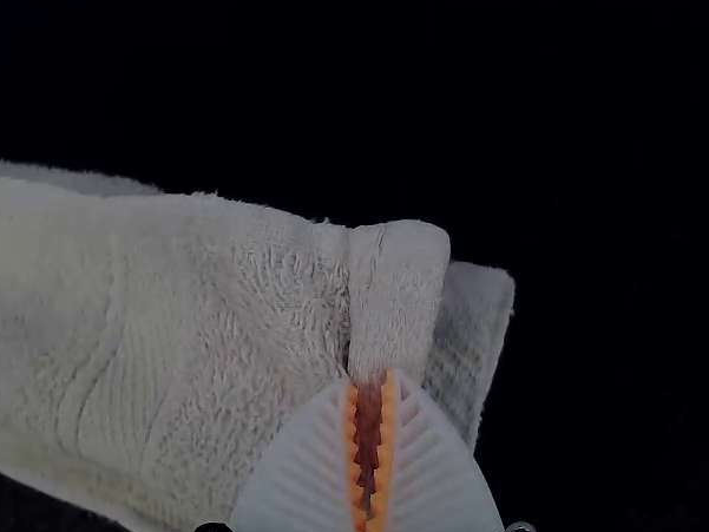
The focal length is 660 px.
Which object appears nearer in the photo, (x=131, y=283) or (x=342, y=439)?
(x=342, y=439)

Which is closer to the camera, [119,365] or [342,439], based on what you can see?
[342,439]

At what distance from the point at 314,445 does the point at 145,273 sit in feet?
0.225

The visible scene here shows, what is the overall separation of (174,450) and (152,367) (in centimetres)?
2.1

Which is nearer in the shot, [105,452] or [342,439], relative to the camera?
[342,439]

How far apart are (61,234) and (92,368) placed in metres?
0.038

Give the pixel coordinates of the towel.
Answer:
(231, 296)

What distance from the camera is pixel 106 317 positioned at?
15.3 centimetres

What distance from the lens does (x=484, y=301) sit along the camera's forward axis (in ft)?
0.581

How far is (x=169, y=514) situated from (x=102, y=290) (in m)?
0.059

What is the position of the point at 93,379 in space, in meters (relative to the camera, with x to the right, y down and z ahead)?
(-0.066, 0.028, 0.151)

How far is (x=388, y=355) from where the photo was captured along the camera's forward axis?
0.127 m

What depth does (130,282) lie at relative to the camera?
0.154 m

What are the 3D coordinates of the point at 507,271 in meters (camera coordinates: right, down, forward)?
(0.044, 0.002, 0.186)

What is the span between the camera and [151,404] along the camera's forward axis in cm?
14.9

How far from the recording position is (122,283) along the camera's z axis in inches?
6.08

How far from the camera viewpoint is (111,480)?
0.490ft

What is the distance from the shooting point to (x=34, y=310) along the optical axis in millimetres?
156
